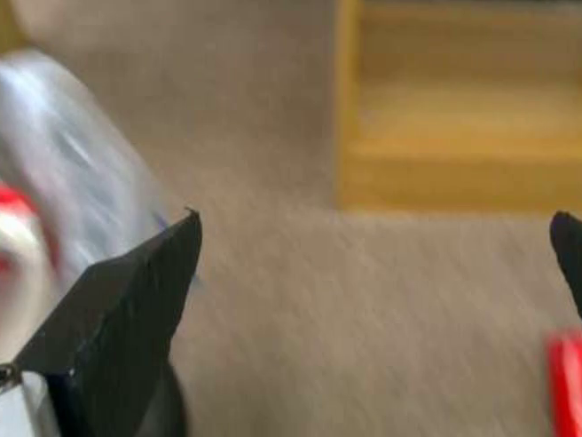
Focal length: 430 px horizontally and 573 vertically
Point 326,360 lies at roughly 20.3 inches from the camera.
Of the two, point 455,148 and point 475,24, the farther is point 475,24.
From where the picture was taken, point 207,340 is about 21.4 inches away.
